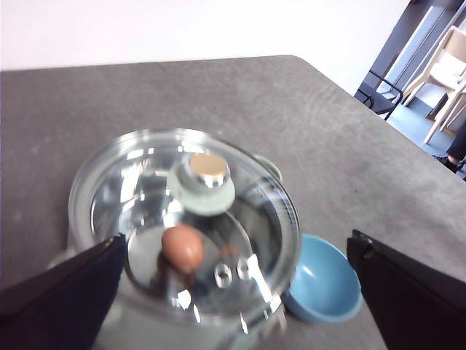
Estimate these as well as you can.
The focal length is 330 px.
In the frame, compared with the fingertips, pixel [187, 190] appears higher.
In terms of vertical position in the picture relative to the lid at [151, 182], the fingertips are further down.
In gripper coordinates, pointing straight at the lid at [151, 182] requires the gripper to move down.
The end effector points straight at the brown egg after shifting 6.4 cm left and 13.3 cm down.
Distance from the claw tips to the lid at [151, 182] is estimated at 30.5 cm.
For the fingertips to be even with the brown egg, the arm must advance 21.1 cm.
